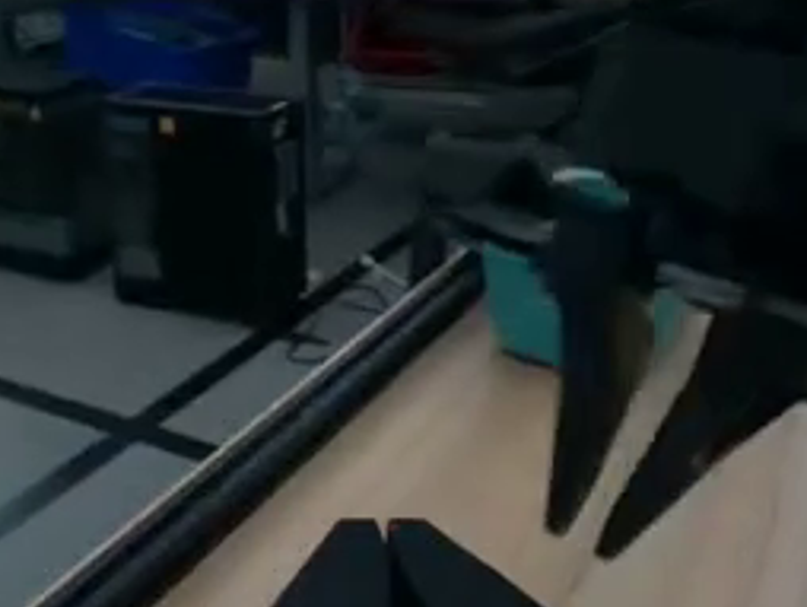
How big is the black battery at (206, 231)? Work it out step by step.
True span ≈ 55.1 cm
Edges: (206, 90), (206, 313)
Span in pixels = 313 - 90 = 223 px
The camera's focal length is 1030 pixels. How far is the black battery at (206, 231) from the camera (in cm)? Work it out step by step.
Distance = focal length * true span / span in pixels = 1030 * 55.1 / 223 = 254.5 cm
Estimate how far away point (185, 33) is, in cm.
340.9
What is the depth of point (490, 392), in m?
0.51
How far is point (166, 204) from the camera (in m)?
2.58
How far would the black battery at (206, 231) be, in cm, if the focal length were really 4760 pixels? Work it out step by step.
Distance = focal length * true span / span in pixels = 4760 * 55.1 / 223 = 1176.1 cm
